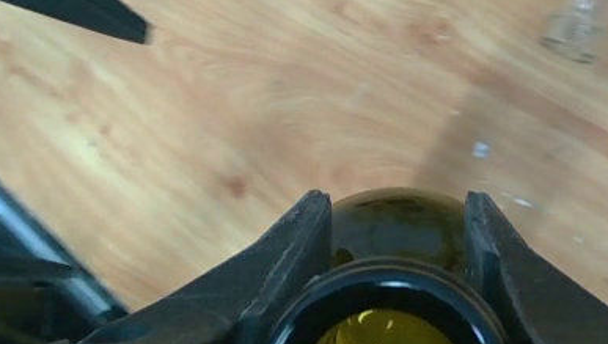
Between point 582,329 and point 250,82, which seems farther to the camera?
point 250,82

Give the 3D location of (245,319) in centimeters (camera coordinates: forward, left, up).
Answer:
(8.5, 0.6, -1.8)

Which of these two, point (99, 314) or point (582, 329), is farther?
point (99, 314)

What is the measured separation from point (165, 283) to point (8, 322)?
10.1 centimetres

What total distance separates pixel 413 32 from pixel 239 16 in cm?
14.0

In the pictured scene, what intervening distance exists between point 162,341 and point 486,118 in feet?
1.161

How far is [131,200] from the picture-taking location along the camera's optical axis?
526mm

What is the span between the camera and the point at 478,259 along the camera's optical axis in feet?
0.345

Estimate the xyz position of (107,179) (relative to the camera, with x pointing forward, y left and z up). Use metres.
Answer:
(0.541, 0.143, -0.004)

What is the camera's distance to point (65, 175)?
22.17 inches

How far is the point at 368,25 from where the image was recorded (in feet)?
1.484

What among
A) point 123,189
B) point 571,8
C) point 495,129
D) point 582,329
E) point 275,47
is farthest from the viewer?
point 123,189

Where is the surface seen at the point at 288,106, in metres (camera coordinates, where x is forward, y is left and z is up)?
(0.473, 0.009, 0.046)

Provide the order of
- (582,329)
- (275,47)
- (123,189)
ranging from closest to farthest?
(582,329)
(275,47)
(123,189)

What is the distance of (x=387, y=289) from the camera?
88mm

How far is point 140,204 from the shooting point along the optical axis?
1.710 feet

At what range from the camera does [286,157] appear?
1.532 feet

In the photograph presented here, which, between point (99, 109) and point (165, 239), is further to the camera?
point (99, 109)

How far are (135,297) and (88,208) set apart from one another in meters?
0.083

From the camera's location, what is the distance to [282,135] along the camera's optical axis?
0.472 metres

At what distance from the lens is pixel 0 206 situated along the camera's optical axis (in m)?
0.588

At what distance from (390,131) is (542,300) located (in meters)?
0.353

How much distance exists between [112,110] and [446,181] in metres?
0.278
